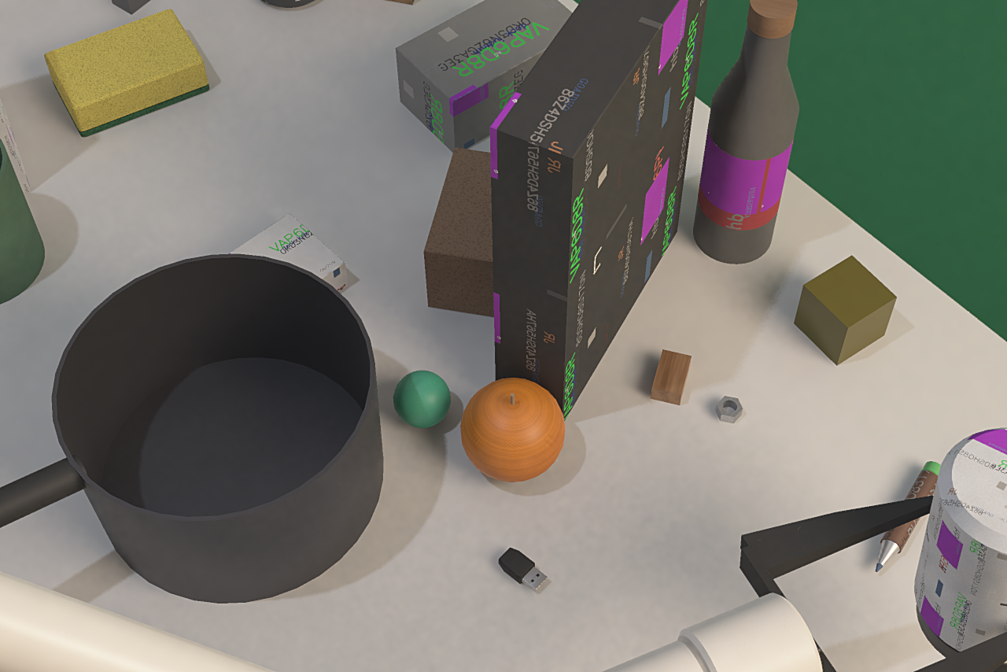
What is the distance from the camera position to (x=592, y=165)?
2.874ft

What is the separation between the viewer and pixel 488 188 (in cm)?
110.1

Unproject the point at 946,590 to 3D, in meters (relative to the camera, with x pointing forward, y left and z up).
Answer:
(0.803, -0.234, -0.134)

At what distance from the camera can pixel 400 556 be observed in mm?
1002

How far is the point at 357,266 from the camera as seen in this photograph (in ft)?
3.754

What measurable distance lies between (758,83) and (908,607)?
354 millimetres

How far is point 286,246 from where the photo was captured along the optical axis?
3.675ft

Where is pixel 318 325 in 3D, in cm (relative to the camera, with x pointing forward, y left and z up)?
(103.5, 12.6, 0.7)

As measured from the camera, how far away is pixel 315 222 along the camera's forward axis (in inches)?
46.06

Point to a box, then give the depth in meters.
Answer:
[474,65], 1.181 meters

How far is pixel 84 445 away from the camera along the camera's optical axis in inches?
39.20

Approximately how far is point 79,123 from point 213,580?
43.8cm

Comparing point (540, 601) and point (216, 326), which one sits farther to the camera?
point (216, 326)

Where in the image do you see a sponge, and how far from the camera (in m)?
(127, 72), 1.217 m

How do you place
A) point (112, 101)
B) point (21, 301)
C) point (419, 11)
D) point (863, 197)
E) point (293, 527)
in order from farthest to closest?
1. point (863, 197)
2. point (419, 11)
3. point (112, 101)
4. point (21, 301)
5. point (293, 527)

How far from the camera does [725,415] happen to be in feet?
3.459

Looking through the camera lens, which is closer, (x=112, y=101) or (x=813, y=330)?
(x=813, y=330)

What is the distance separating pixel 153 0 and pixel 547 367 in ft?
1.795

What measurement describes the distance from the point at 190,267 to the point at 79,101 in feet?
0.884
